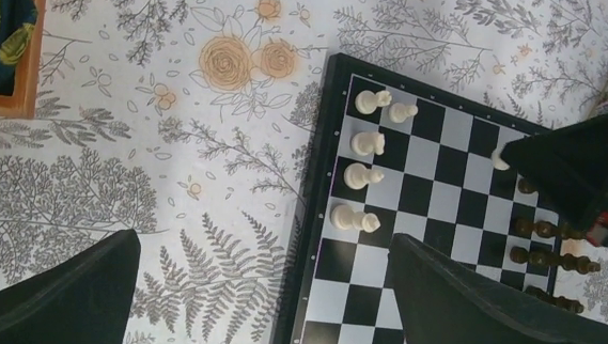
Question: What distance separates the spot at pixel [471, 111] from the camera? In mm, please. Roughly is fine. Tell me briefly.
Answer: Depth: 412 millimetres.

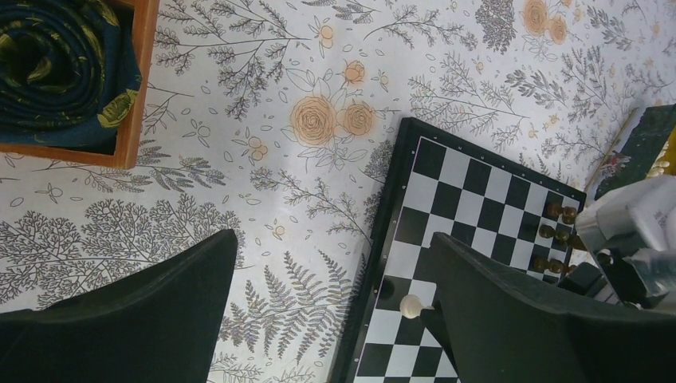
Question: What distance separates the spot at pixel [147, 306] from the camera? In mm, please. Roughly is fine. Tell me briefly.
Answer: Depth: 78 millimetres.

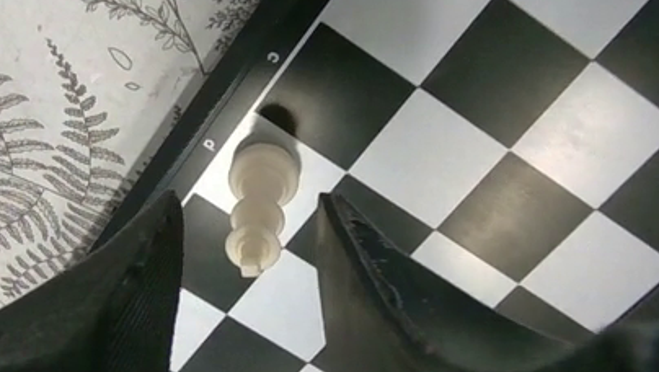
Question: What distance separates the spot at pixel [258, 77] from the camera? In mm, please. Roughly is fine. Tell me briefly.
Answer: Depth: 188 millimetres.

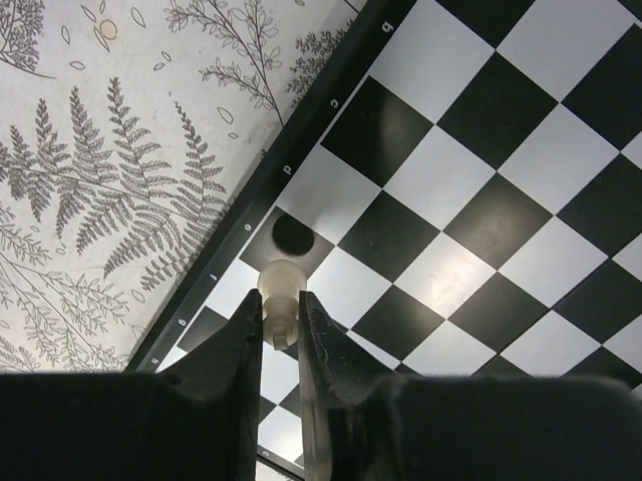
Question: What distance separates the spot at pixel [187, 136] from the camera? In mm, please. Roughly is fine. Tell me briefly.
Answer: Depth: 190 millimetres.

